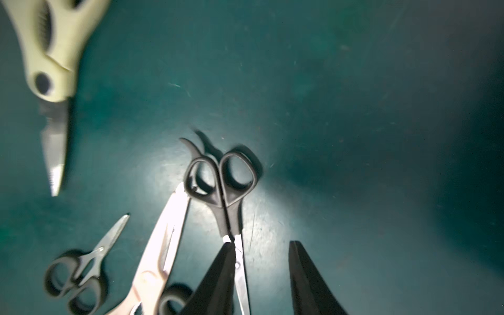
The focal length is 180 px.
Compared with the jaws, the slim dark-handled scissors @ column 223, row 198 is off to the left.
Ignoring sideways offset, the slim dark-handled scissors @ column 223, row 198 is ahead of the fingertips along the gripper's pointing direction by 1.9 inches.
